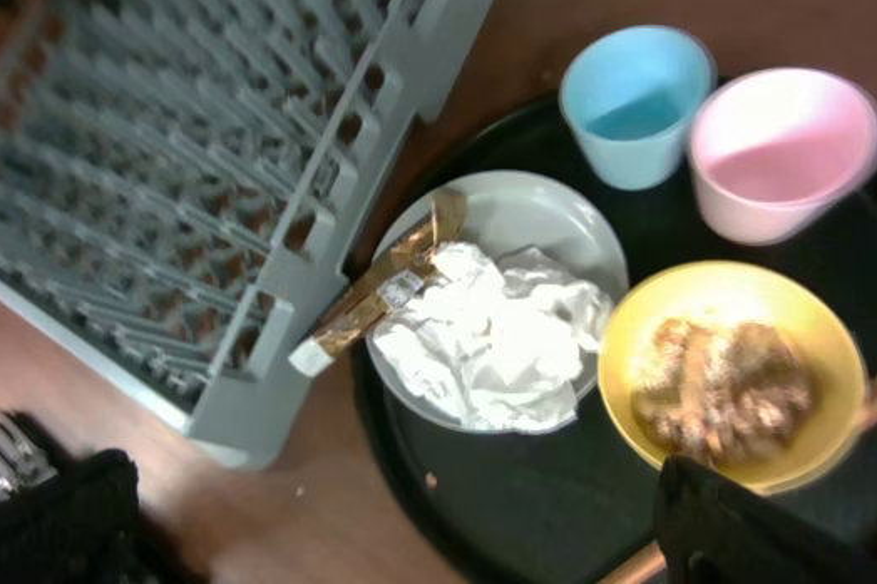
Side to side, the width of the blue cup at (640, 79) is about 7.9 centimeters.
Out of the pink cup at (789, 133) and the round black tray at (533, 514), closest to the camera is the pink cup.
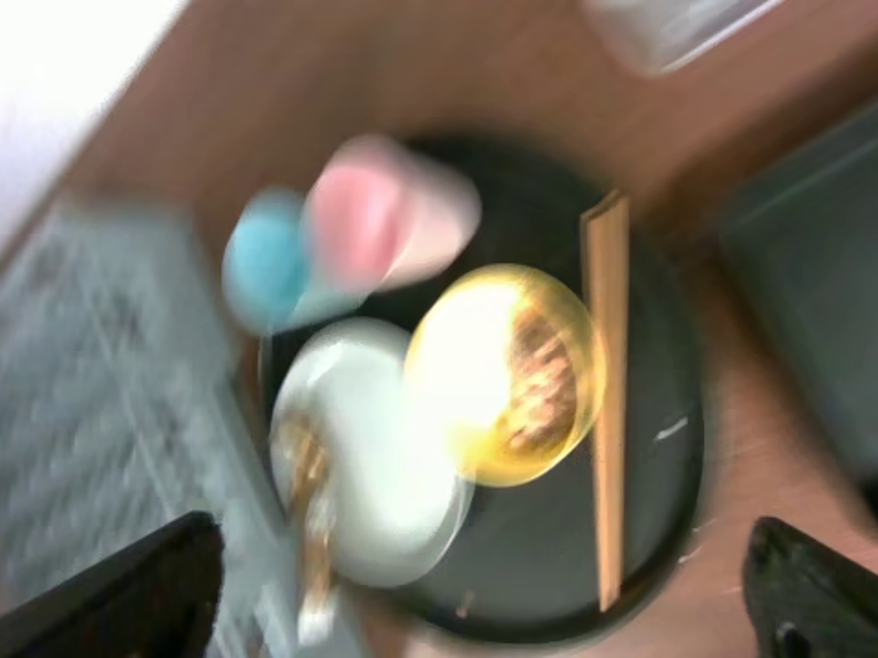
Side to side, the width of the yellow bowl at (461, 381) is about 12.4 centimeters.
